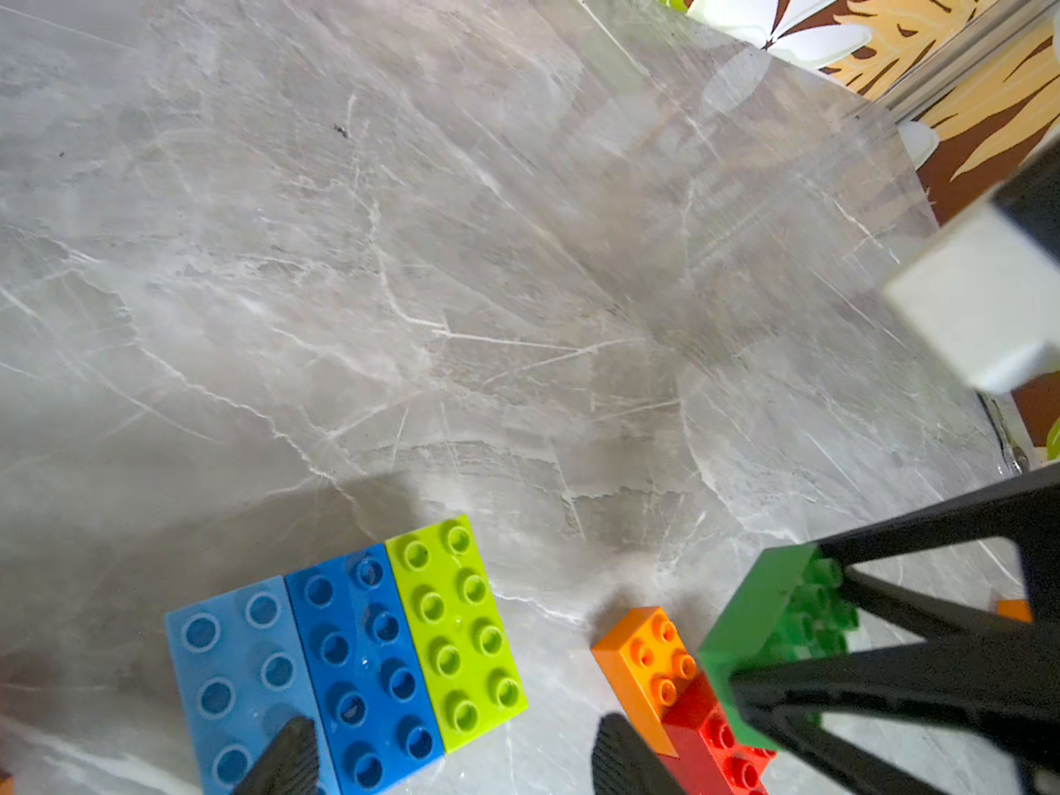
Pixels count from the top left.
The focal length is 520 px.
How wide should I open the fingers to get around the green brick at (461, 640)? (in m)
0.031 m
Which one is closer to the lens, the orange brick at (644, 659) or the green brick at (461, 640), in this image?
the green brick
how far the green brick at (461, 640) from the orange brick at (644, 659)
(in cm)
9.9 cm
